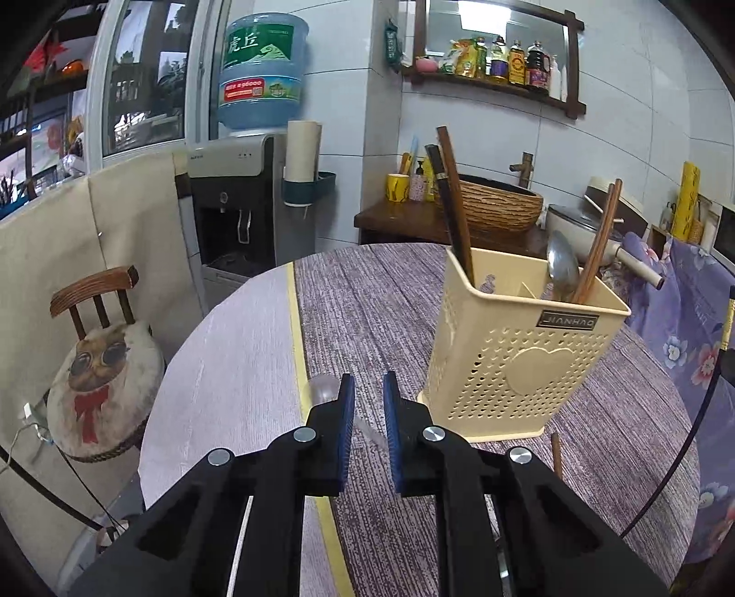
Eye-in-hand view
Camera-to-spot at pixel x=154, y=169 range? 0.563 meters
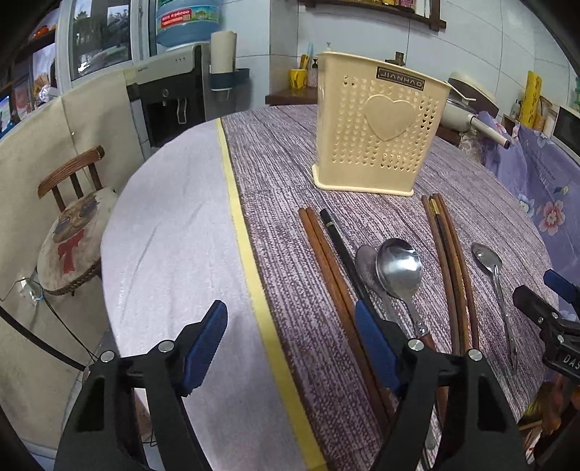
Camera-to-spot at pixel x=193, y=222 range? 0.206 meters
